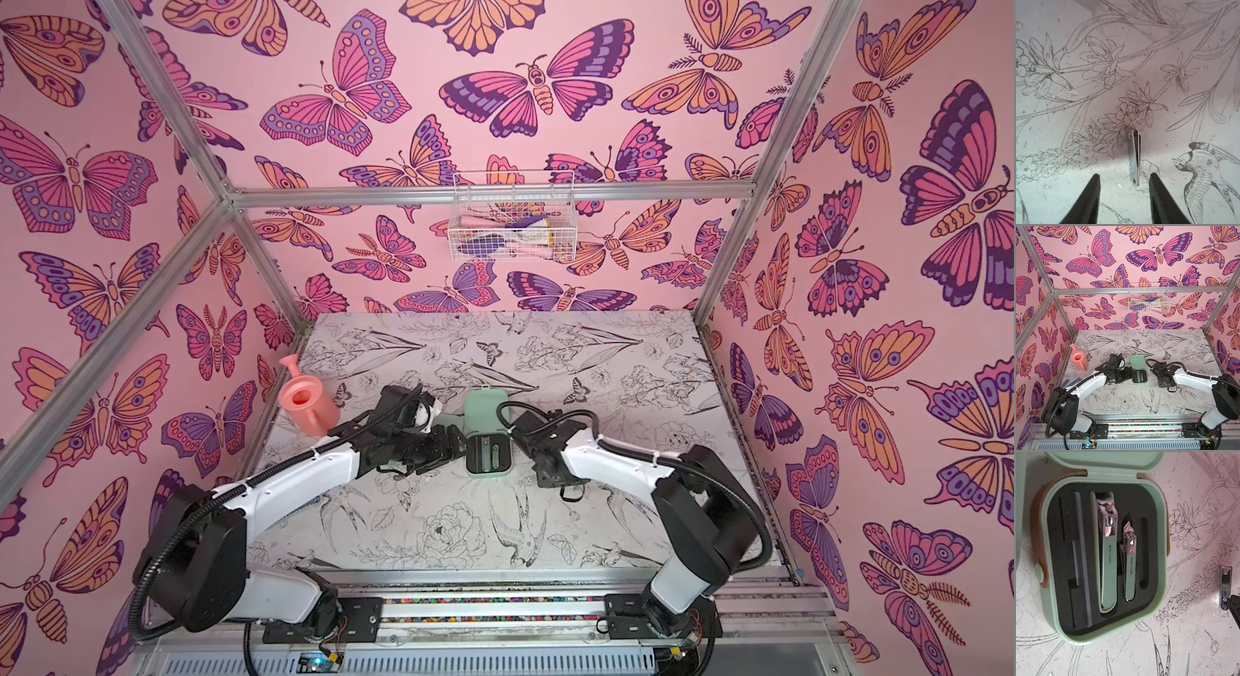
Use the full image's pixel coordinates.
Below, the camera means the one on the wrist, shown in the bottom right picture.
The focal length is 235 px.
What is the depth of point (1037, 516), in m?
0.139
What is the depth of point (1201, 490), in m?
0.257
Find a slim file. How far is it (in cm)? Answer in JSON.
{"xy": [1081, 554], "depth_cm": 16.1}
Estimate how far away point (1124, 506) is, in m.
0.178
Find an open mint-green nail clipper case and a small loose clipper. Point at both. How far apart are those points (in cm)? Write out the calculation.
Open mint-green nail clipper case: at (1106, 562), depth ≈ 17.3 cm
Small loose clipper: at (1226, 582), depth ≈ 30.5 cm
Difference in the image plane ≈ 14.3 cm
Depth difference = 30.5 - 17.3 = 13.2 cm
Distance = √(difference in the image plane² + depth difference²) = √(14.3² + 13.2²) = 19.5 cm
